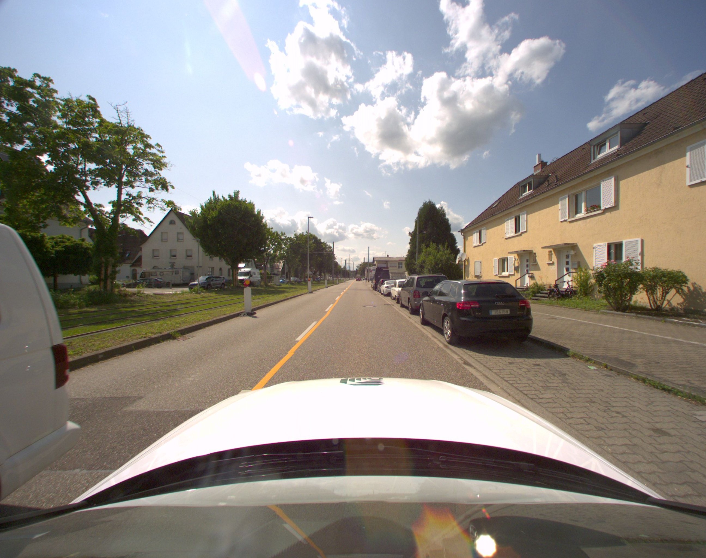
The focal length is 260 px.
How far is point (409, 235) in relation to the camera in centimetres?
4295

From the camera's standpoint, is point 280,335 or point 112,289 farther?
point 280,335

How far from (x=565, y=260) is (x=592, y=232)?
2321mm

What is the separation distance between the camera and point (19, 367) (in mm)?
1537

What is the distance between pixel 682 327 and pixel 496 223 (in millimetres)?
15969

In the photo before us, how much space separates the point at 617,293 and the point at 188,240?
5201 cm

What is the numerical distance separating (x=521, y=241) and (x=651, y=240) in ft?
26.7

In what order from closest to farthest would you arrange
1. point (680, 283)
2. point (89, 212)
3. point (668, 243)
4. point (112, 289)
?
point (112, 289), point (680, 283), point (668, 243), point (89, 212)

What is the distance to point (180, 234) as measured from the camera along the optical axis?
44563 mm

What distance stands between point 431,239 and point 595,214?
2695 centimetres

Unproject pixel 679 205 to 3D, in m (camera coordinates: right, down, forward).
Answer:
(11.30, -2.51, 9.27)

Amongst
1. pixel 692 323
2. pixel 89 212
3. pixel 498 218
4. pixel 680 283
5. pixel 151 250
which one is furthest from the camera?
pixel 151 250

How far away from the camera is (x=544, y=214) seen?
1599 cm

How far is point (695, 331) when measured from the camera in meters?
6.20

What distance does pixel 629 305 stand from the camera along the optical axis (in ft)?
30.9

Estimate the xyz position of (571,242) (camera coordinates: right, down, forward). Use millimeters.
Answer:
(11276, -1842, 13982)

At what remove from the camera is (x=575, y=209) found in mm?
13907

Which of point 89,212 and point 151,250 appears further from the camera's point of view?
point 151,250

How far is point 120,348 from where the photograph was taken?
2.20 m

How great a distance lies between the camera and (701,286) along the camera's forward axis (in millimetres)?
8699

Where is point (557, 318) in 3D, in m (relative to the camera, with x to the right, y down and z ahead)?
(6.32, 1.27, 8.36)

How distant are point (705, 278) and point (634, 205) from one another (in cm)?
369

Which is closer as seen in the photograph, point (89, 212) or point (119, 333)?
point (119, 333)
